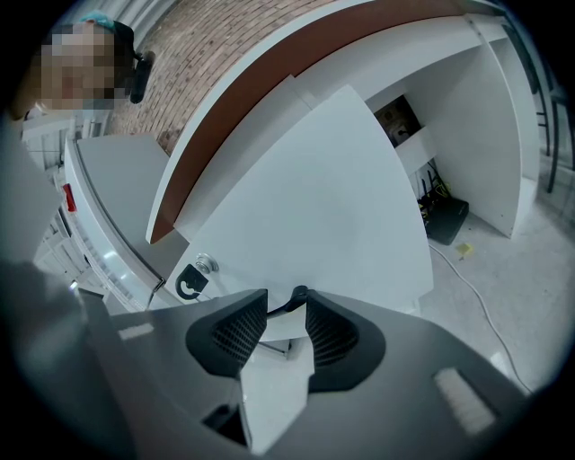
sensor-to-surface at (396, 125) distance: 45.9 centimetres
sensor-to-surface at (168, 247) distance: 42.1 centimetres
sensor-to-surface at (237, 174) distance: 17.1 centimetres
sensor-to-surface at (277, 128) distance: 14.1 centimetres
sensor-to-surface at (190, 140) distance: 10.2 centimetres
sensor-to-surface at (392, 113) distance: 43.6 centimetres
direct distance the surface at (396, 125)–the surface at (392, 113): 5.9 centimetres
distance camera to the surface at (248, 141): 14.9 centimetres
